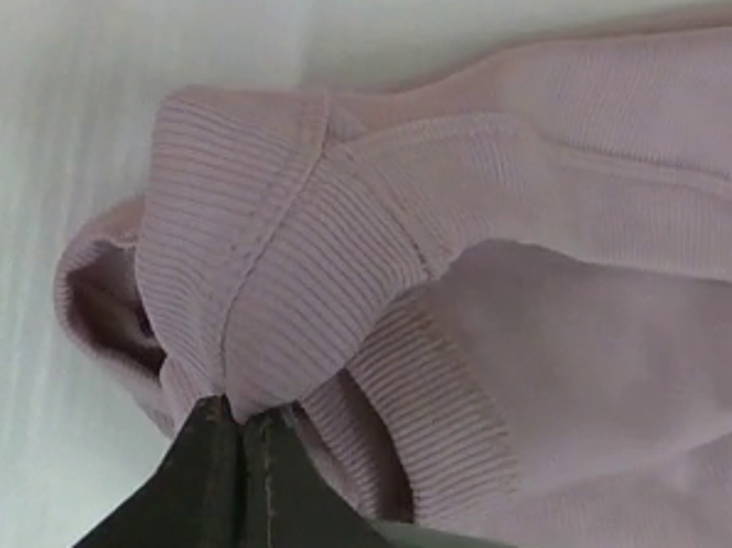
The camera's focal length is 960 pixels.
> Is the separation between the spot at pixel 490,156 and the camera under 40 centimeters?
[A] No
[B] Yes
[B]
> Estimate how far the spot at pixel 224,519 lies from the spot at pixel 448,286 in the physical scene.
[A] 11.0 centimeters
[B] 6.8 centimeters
[A]
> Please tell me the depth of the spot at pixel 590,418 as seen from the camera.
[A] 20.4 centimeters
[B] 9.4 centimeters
[A]
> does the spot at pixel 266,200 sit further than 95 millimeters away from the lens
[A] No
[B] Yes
[B]
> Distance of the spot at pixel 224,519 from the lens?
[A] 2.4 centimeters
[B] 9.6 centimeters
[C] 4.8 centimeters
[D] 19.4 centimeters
[B]
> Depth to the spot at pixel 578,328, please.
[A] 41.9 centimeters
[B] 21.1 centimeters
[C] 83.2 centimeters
[B]
